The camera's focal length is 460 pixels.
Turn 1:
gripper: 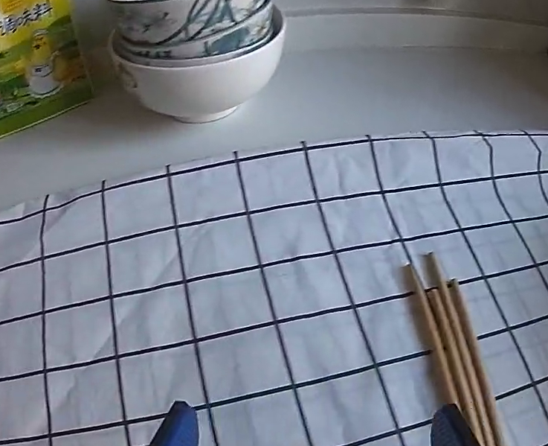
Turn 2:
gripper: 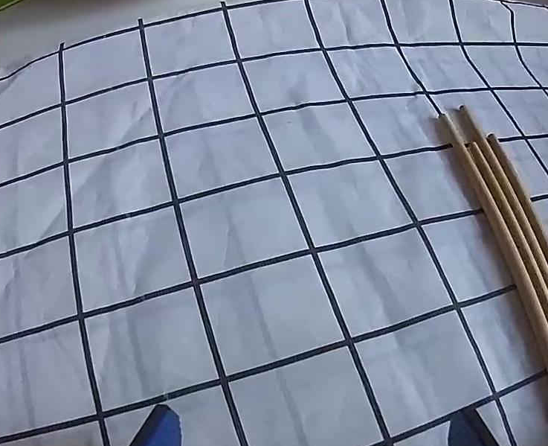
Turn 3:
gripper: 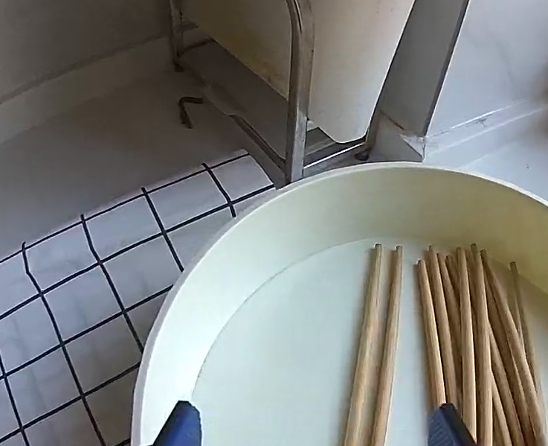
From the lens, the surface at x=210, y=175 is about 31.8 centimeters away.
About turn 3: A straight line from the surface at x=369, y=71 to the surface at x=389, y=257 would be 11.6 centimeters long.
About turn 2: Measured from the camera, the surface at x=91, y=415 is 14.3 centimeters away.
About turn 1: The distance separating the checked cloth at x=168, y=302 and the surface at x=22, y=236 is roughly 12.4 centimeters.
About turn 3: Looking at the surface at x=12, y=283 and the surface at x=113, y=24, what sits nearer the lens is the surface at x=12, y=283.
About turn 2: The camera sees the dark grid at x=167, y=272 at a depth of 17.4 centimeters.
